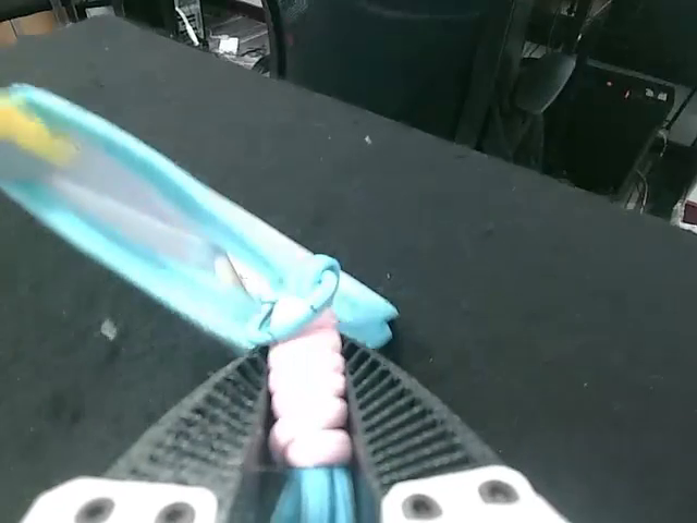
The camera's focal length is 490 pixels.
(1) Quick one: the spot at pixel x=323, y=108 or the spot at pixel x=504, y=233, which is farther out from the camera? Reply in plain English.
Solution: As for the spot at pixel x=504, y=233 and the spot at pixel x=323, y=108, the farther away is the spot at pixel x=323, y=108.
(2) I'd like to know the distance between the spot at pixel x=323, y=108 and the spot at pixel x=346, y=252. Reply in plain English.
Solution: The vector from the spot at pixel x=323, y=108 to the spot at pixel x=346, y=252 has a length of 0.189 m.
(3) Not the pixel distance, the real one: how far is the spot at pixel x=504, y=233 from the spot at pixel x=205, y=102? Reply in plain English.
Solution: The direct distance between the spot at pixel x=504, y=233 and the spot at pixel x=205, y=102 works out to 0.298 m.
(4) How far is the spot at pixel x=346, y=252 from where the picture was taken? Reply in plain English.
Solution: The z-distance from the camera to the spot at pixel x=346, y=252 is 0.345 m.
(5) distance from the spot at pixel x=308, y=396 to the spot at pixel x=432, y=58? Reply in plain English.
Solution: The distance from the spot at pixel x=308, y=396 to the spot at pixel x=432, y=58 is 0.659 m.
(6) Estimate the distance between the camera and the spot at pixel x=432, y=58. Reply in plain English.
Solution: The distance from the camera to the spot at pixel x=432, y=58 is 0.681 m.
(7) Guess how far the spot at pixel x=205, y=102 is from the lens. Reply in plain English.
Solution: The camera sees the spot at pixel x=205, y=102 at a depth of 0.461 m.
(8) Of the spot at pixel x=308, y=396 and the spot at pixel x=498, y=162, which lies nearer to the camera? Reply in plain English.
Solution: Looking at the spot at pixel x=308, y=396 and the spot at pixel x=498, y=162, what sits nearer the lens is the spot at pixel x=308, y=396.
